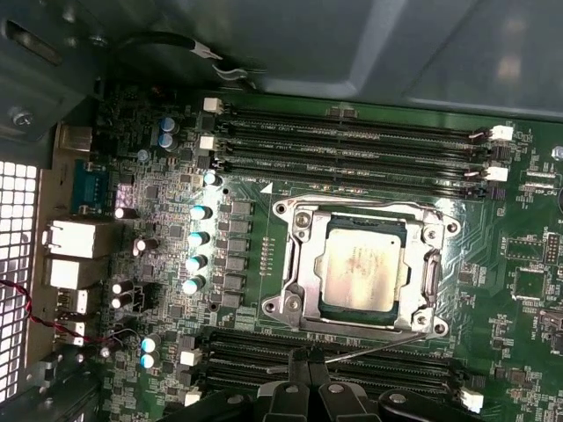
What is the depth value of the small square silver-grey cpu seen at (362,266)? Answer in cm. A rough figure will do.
19

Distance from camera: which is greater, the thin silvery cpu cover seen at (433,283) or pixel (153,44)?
thin silvery cpu cover seen at (433,283)

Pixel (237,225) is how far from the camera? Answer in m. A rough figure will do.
0.19

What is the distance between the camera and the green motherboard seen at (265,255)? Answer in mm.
197

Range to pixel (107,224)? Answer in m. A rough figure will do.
0.19

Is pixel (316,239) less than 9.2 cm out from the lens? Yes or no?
no

